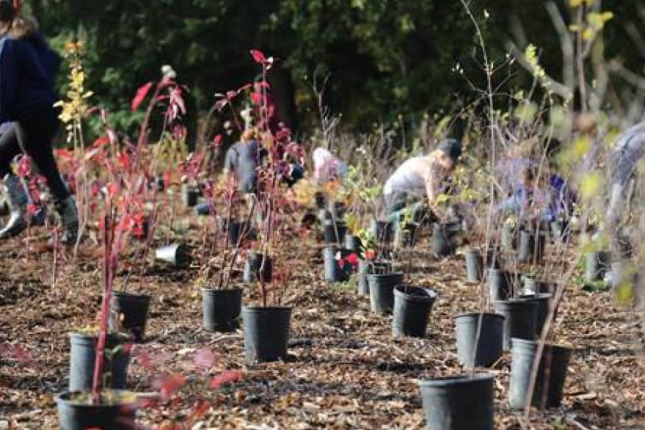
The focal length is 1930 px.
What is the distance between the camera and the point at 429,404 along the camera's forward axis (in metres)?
5.39

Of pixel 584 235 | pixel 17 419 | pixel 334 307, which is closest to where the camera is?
pixel 584 235

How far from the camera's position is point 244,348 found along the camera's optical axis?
25.5 ft

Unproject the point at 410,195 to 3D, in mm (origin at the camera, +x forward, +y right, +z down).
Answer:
(14226, 651, -144)

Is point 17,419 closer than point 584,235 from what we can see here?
No

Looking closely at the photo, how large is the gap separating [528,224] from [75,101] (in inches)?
227

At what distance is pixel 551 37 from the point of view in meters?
32.2

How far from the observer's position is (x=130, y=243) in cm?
1378

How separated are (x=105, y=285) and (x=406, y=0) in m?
23.6

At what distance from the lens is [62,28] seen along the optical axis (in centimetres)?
3180

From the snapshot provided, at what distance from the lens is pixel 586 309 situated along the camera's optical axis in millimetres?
10240

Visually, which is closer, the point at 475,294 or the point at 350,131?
the point at 475,294

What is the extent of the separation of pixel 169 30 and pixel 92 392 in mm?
25572

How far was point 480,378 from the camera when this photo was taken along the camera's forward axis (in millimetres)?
5366

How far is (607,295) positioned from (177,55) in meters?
20.2

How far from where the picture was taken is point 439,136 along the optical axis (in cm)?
1848

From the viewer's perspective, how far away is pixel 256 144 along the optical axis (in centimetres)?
974

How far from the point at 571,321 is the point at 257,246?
3255mm

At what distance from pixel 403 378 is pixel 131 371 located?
0.99m

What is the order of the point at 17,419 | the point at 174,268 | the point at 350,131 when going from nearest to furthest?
the point at 17,419 → the point at 174,268 → the point at 350,131

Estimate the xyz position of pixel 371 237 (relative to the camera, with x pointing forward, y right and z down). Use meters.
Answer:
(10.19, 0.26, 0.12)

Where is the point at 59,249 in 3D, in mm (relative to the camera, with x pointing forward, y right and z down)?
(10635, -1451, 193)

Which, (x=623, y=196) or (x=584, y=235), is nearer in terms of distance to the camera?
(x=584, y=235)
